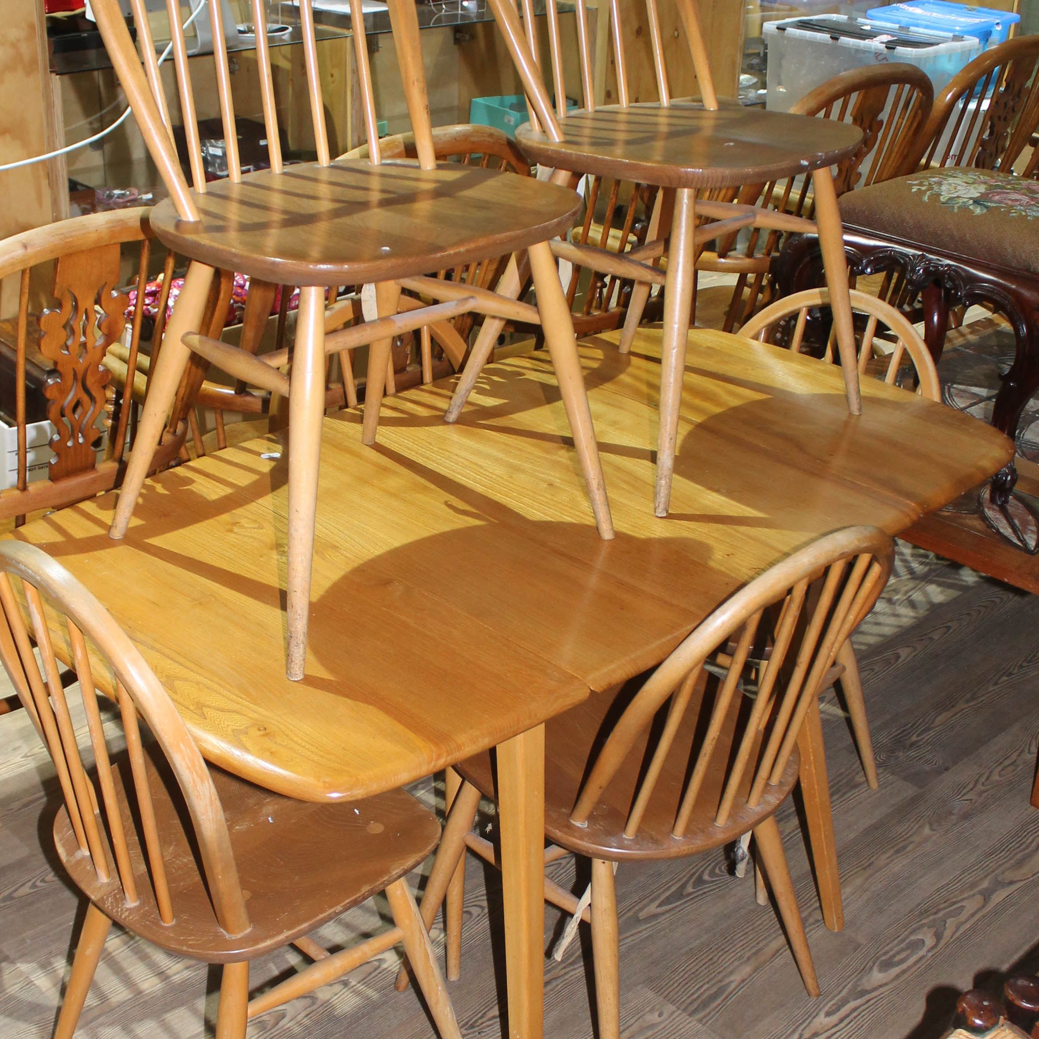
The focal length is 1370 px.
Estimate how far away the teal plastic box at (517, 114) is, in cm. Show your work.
Edges: (469, 115), (576, 107)
True size: about 24.5 cm
Size in the image = sqrt((576 - 469)^2 + (115 - 107)^2) = 107 px
Depth = focal length * true size / size in the image = 1370 * 24.5 / 107 = 313.7 cm
